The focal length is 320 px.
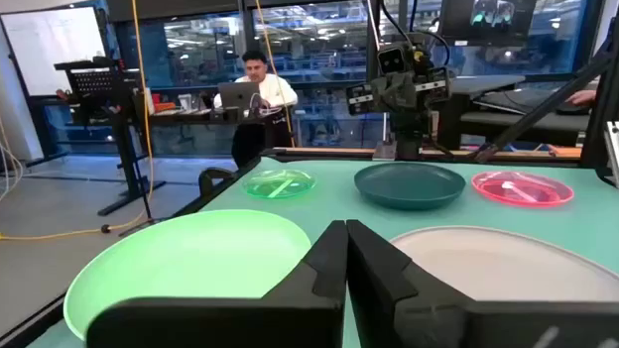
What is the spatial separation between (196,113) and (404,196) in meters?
1.98

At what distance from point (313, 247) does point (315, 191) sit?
540mm

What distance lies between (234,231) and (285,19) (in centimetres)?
324.8

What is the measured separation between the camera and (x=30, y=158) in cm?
376.7

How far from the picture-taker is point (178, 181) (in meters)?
3.11

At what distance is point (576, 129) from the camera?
833 millimetres

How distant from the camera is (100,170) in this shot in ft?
11.97

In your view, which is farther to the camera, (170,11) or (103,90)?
(170,11)

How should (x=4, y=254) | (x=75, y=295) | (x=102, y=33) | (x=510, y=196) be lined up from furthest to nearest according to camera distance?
(x=102, y=33) > (x=4, y=254) > (x=510, y=196) > (x=75, y=295)

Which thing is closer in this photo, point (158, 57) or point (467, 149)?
point (467, 149)

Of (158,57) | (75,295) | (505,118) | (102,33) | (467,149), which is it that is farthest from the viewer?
(158,57)

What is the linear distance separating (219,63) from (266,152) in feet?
9.63

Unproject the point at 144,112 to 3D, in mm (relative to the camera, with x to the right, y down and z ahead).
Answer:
(-1132, -421, 2208)

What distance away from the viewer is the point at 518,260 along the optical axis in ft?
1.23

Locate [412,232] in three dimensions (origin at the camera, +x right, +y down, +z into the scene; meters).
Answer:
(0.137, 0.078, 0.425)

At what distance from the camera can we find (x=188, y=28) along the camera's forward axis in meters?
3.36

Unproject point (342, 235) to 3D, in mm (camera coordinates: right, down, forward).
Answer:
(9, 18, 91)

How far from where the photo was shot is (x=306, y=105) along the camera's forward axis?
137.50 inches

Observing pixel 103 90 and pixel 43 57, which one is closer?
pixel 103 90

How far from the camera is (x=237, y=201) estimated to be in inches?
23.45

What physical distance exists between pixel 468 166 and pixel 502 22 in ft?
2.47

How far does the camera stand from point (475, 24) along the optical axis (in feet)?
3.46

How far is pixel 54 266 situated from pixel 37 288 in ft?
0.66
